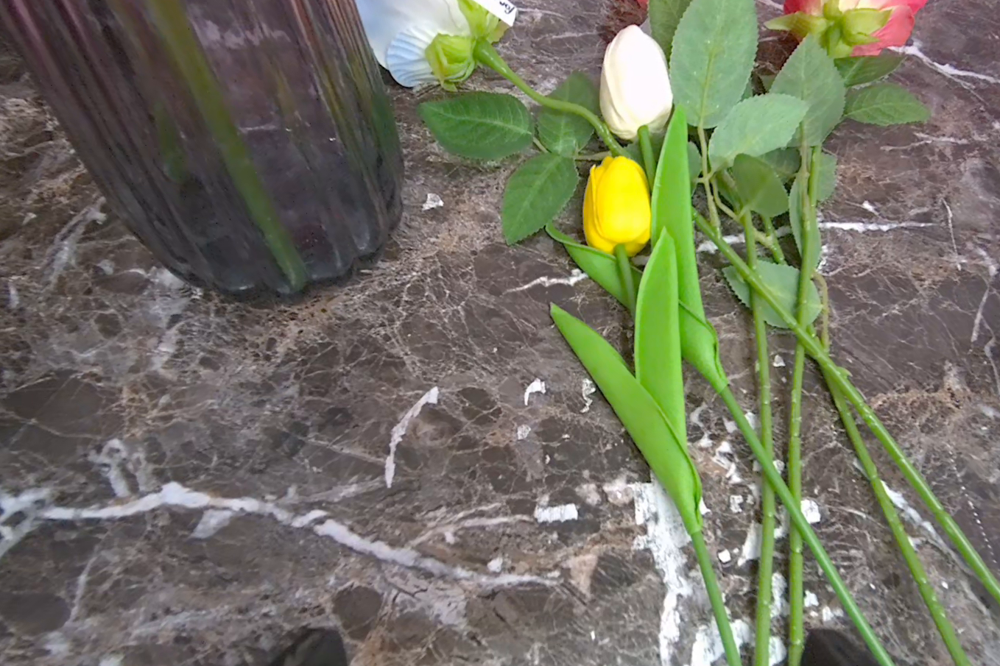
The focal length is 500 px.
Q1. To move the pink rose at (864, 15) toward the middle of the image, do I slide it right or left?
A1. Left

Q2. Is the pink rose at (864, 15) neither left of the centre nor in the exact middle of the photo?
A2. Yes

